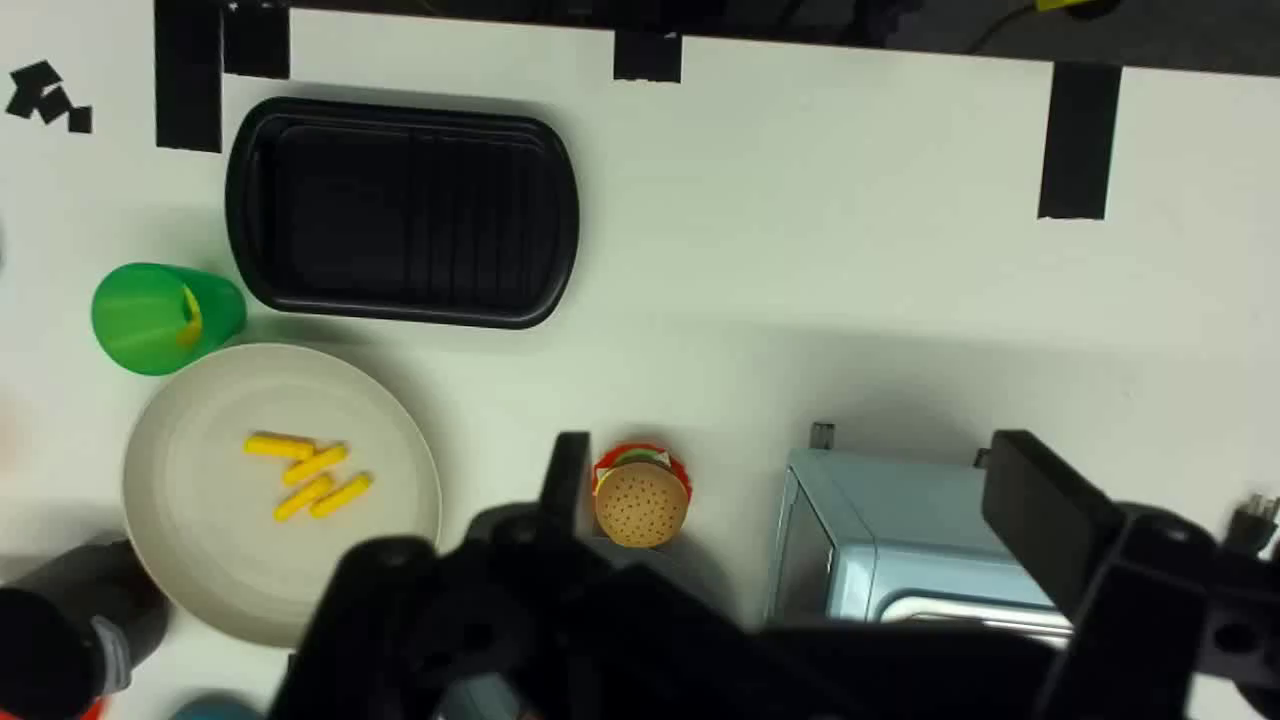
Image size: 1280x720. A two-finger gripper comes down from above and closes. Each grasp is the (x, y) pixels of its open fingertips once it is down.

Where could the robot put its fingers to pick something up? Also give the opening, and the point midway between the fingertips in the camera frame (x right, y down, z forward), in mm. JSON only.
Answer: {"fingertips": [[594, 488], [701, 494]], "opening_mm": 82, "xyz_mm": [3, 100, 566]}

